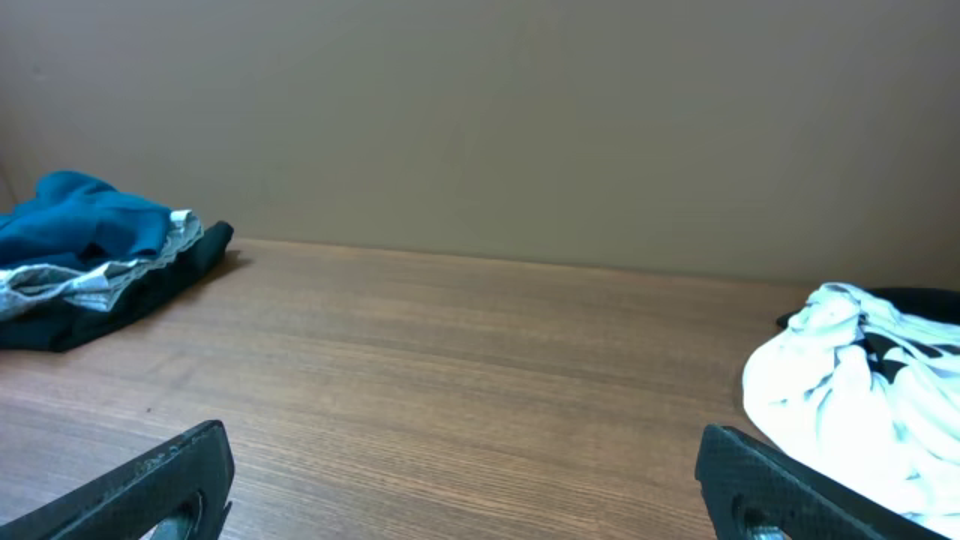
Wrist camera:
The distance from the fingertips to the fabric at (861, 422) is 38.1 centimeters.
